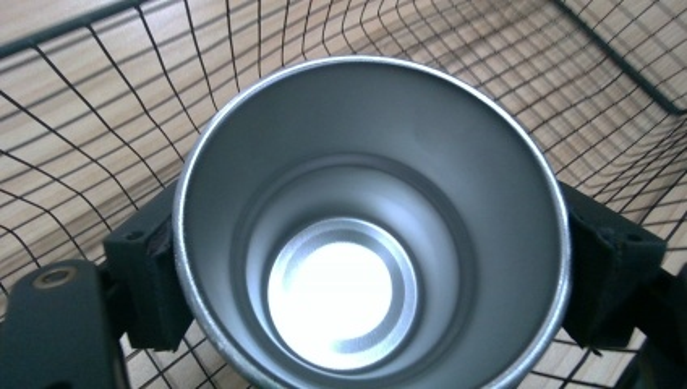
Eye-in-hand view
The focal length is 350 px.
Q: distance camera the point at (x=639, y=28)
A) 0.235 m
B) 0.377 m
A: A
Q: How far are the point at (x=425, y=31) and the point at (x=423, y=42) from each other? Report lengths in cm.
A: 0.9 cm
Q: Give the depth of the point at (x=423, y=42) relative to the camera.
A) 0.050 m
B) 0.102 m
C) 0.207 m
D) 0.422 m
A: C
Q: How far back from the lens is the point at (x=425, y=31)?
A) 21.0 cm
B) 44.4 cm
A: A
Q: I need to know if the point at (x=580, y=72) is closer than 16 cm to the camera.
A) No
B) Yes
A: A
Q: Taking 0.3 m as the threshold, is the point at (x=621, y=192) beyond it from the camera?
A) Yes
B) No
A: B
